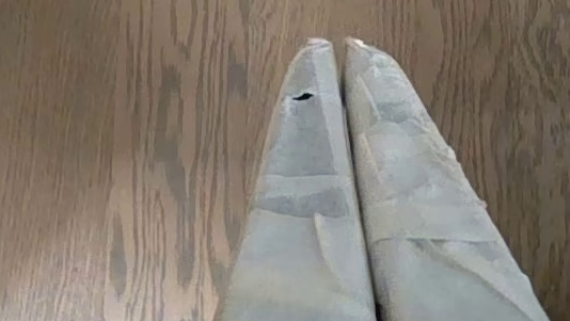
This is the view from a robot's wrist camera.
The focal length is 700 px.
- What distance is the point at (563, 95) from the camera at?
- The point at (563, 95) sits about 68.6 centimeters away.
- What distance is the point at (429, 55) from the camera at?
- The point at (429, 55) sits about 69.2 centimeters away.
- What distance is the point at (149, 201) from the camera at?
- The point at (149, 201) sits about 67.2 centimeters away.
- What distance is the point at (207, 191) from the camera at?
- The point at (207, 191) sits about 67.4 centimeters away.
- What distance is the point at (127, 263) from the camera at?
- The point at (127, 263) sits about 66.5 centimeters away.
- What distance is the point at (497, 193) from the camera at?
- The point at (497, 193) sits about 67.4 centimeters away.
